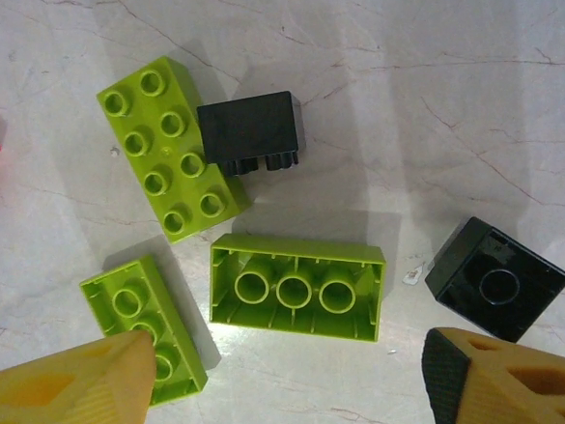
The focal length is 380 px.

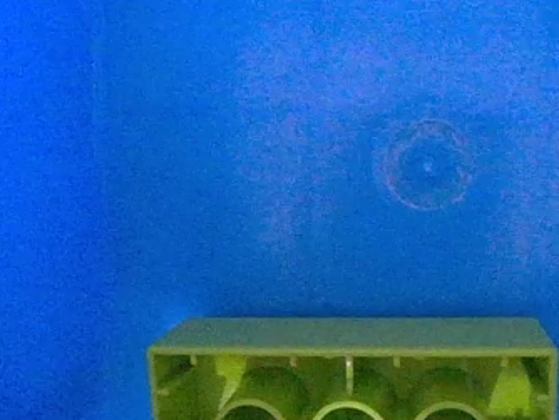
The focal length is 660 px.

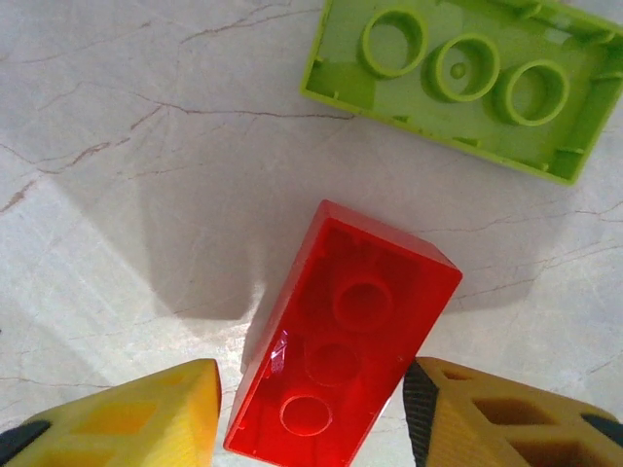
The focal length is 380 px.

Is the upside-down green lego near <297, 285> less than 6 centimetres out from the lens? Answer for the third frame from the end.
no
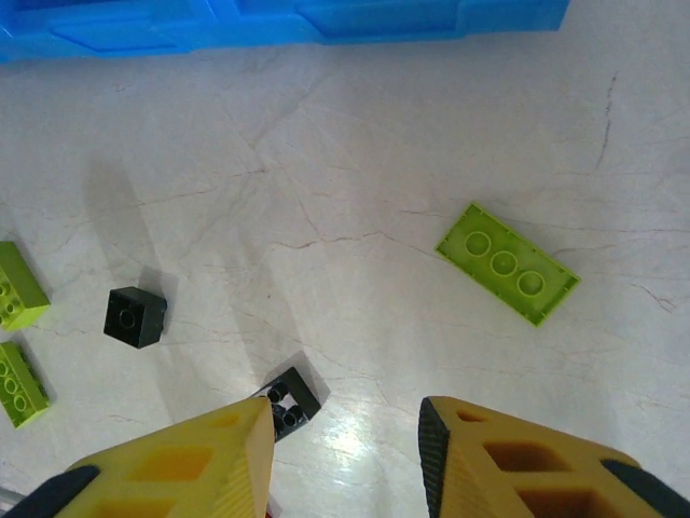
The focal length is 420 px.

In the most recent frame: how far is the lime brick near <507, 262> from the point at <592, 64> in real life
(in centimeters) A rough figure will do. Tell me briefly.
The distance is about 10 centimetres.
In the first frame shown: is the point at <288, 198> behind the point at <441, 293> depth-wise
yes
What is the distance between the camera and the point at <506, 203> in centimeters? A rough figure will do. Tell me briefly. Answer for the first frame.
The depth is 14 centimetres.
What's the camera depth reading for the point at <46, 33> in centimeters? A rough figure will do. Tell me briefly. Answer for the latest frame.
Its depth is about 24 centimetres.
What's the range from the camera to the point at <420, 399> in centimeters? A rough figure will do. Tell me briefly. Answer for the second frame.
Somewhere near 10 centimetres.
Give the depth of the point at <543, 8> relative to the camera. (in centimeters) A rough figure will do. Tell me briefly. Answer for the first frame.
It's about 13 centimetres away.
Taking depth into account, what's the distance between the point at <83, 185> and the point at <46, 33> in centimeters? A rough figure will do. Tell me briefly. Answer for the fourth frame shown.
approx 10 centimetres
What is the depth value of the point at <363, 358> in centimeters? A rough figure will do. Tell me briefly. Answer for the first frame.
16 centimetres from the camera.
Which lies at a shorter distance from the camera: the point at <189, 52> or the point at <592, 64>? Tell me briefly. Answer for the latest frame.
The point at <592, 64>, by the look of it.
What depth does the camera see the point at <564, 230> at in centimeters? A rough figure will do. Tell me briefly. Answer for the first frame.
The camera is 14 centimetres from the point at <564, 230>.
